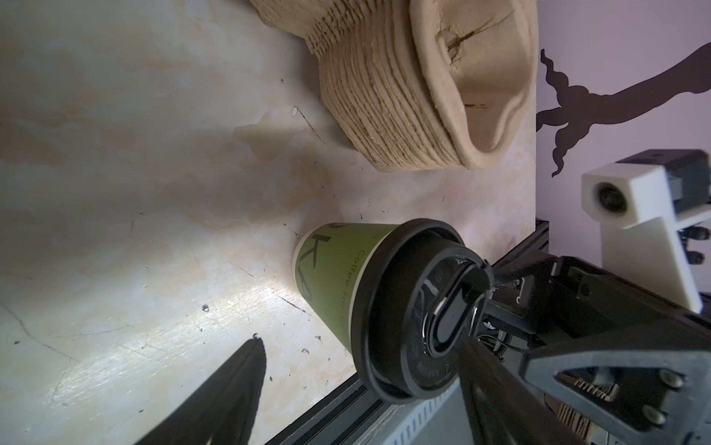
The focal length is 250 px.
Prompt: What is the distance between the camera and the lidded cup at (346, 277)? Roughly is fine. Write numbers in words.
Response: one hundred twenty-four millimetres

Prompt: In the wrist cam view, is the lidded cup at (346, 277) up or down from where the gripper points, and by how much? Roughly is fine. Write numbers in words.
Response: five millimetres up

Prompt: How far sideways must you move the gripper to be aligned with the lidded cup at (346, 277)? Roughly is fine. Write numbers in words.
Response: five millimetres left

